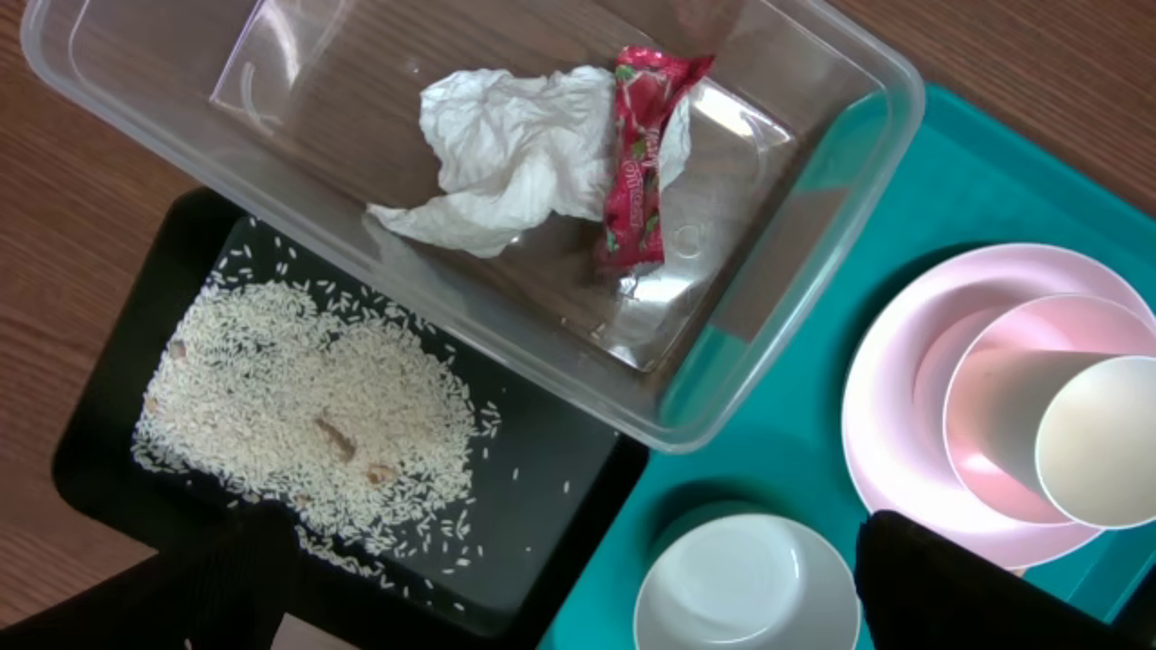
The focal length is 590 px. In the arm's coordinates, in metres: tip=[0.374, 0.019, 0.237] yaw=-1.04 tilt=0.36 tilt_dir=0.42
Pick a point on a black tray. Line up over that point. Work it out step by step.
Black tray: pixel (555, 443)
Where the gripper would land: (563, 369)
Offset right in the picture ≈ -0.003 m
Offset up in the picture ≈ -0.060 m
Picture right, in the arm's axes = (cos(yaw), sin(yaw)) = (cos(-1.04), sin(-1.04)) = (0.506, -0.862)
Picture up, in the arm's axes = (-sin(yaw), cos(yaw)) = (0.862, 0.506)
Move = offset right × picture right + offset up × picture up = -0.003 × (0.506, -0.862) + (-0.060) × (0.862, 0.506) = (-0.053, -0.028) m
New position = tip + move = (0.374, 0.019) + (-0.053, -0.028) = (0.321, -0.009) m
Distance to move = √((-0.053)² + (-0.028)²) = 0.060 m
Lined up before moving (within 0.02 m)? 0.060 ≥ 0.02, so no
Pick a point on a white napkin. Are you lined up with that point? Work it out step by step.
White napkin: pixel (519, 132)
Where the gripper would land: (563, 369)
Offset right in the picture ≈ -0.021 m
Offset up in the picture ≈ 0.108 m
Picture right, in the arm's axes = (cos(yaw), sin(yaw)) = (cos(-1.04), sin(-1.04)) = (0.506, -0.862)
Picture up, in the arm's axes = (-sin(yaw), cos(yaw)) = (0.862, 0.506)
Move = offset right × picture right + offset up × picture up = -0.021 × (0.506, -0.862) + 0.108 × (0.862, 0.506) = (0.082, 0.073) m
New position = tip + move = (0.374, 0.019) + (0.082, 0.073) = (0.456, 0.092) m
Distance to move = √(0.082² + 0.073²) = 0.110 m
Lined up (within 0.02 m)? 0.110 ≥ 0.02, so no
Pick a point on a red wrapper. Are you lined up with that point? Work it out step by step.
Red wrapper: pixel (656, 78)
Where the gripper would land: (563, 369)
Offset right in the picture ≈ 0.046 m
Offset up in the picture ≈ 0.138 m
Picture right, in the arm's axes = (cos(yaw), sin(yaw)) = (cos(-1.04), sin(-1.04)) = (0.506, -0.862)
Picture up, in the arm's axes = (-sin(yaw), cos(yaw)) = (0.862, 0.506)
Move = offset right × picture right + offset up × picture up = 0.046 × (0.506, -0.862) + 0.138 × (0.862, 0.506) = (0.142, 0.030) m
New position = tip + move = (0.374, 0.019) + (0.142, 0.030) = (0.516, 0.049) m
Distance to move = √(0.142² + 0.030²) = 0.145 m
Lined up (within 0.02 m)? 0.145 ≥ 0.02, so no
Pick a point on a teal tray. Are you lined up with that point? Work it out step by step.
Teal tray: pixel (981, 190)
Where the gripper would land: (563, 369)
Offset right in the picture ≈ 0.236 m
Offset up in the picture ≈ 0.089 m
Picture right, in the arm's axes = (cos(yaw), sin(yaw)) = (cos(-1.04), sin(-1.04)) = (0.506, -0.862)
Picture up, in the arm's axes = (-sin(yaw), cos(yaw)) = (0.862, 0.506)
Move = offset right × picture right + offset up × picture up = 0.236 × (0.506, -0.862) + 0.089 × (0.862, 0.506) = (0.196, -0.158) m
New position = tip + move = (0.374, 0.019) + (0.196, -0.158) = (0.570, -0.139) m
Distance to move = √(0.196² + (-0.158)²) = 0.252 m
Lined up (within 0.02 m)? 0.252 ≥ 0.02, so no
